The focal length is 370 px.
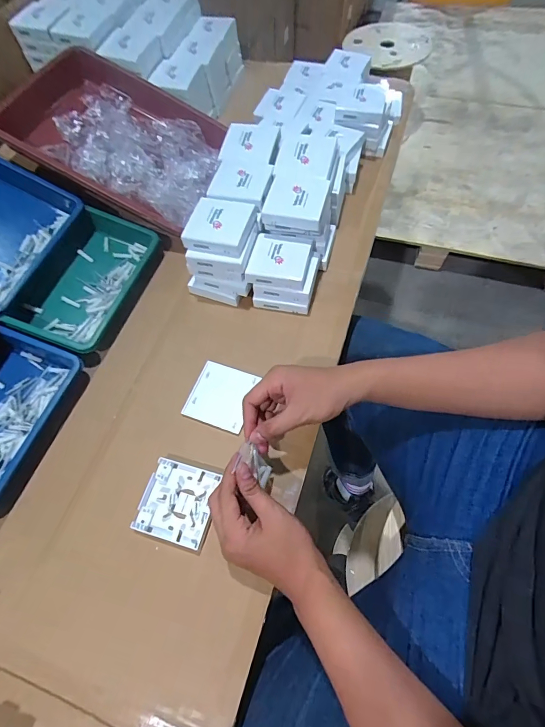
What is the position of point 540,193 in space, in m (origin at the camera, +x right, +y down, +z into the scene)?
(1.102, -0.698, 1.536)

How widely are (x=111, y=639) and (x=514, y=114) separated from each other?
2.44 m

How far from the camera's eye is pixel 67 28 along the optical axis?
66.2cm

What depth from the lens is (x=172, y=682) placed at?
1.254 feet

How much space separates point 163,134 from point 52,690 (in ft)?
2.61

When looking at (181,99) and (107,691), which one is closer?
(107,691)

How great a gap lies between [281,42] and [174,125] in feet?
4.18

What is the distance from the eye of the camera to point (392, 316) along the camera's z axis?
1459mm

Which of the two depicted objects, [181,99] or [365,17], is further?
[365,17]

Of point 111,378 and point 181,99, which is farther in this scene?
point 181,99

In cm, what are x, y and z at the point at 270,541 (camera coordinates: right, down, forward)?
(-0.2, 17.6, 36.9)

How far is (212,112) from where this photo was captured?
0.78 metres

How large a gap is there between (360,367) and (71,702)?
1.497ft

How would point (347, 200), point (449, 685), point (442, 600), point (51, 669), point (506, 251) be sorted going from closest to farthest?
point (449, 685) → point (442, 600) → point (51, 669) → point (347, 200) → point (506, 251)

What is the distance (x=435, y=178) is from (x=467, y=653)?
67.79 inches

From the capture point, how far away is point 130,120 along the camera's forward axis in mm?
671

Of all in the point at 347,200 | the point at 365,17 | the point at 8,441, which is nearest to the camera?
the point at 8,441

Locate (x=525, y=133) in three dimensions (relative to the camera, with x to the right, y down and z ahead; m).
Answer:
(1.197, -1.090, 1.767)

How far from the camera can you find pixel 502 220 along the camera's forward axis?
1.50 meters

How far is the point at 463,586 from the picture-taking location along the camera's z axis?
1.137 ft

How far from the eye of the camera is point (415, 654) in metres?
0.34

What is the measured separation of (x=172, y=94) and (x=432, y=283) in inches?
46.68

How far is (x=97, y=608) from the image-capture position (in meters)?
0.42
